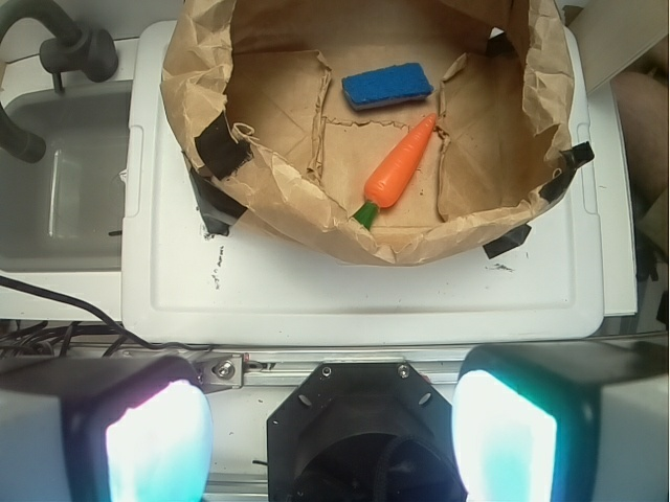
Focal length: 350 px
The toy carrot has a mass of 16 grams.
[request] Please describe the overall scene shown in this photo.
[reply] An open brown paper bag with pieces of black tape around its rim sits on a white plastic surface, holding an orange carrot and a blue sponge. A grey sink with a faucet is at the left. Parts of the gripper, including two brightly glowing pieces, appear along the bottom edge.
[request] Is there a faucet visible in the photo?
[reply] Yes, there is.
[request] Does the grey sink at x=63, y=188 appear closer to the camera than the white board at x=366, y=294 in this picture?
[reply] Nope.
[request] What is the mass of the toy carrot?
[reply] 16 grams
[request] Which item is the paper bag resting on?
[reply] A white plastic lid or board
